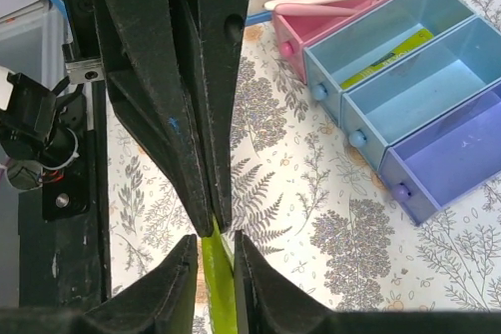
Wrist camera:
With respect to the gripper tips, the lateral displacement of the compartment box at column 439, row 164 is twenty-five centimetres right.
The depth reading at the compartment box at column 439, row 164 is forty-three centimetres.
